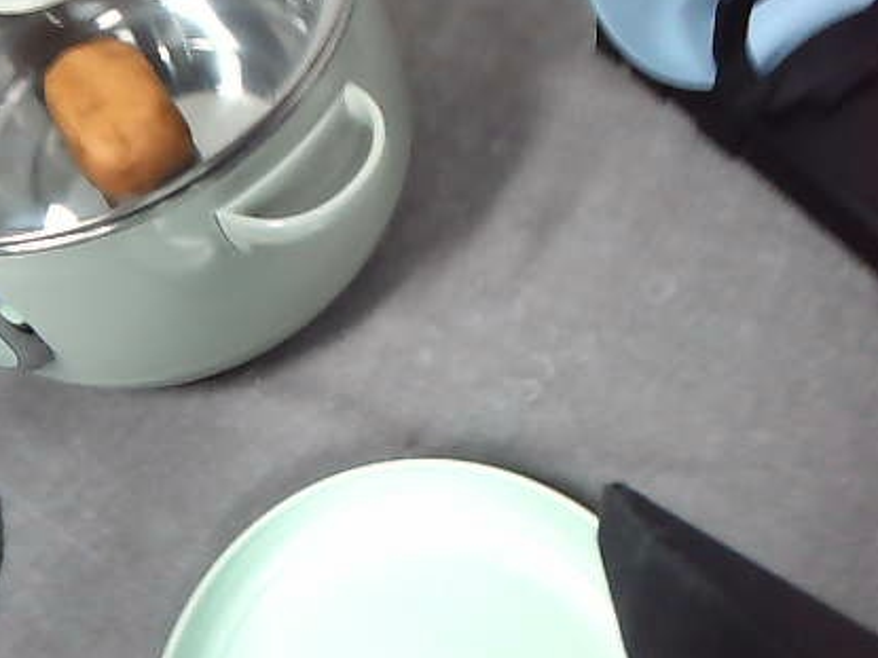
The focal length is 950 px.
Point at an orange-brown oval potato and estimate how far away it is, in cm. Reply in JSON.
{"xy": [111, 106], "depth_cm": 41.4}
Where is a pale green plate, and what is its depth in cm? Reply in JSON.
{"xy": [403, 640], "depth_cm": 36.2}
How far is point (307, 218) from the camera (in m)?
0.328
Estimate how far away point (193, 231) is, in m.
0.342
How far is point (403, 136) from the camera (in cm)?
41.5
